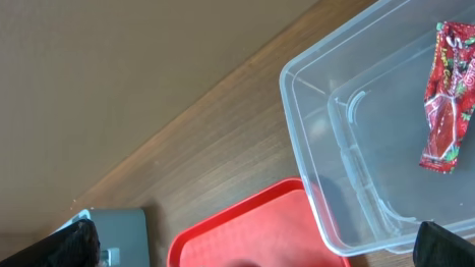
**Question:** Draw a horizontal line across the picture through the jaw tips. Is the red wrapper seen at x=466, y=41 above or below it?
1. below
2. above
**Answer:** 2.

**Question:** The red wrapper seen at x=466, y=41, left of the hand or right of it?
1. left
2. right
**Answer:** 2.

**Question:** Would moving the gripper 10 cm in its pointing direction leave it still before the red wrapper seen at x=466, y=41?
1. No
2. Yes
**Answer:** 2.

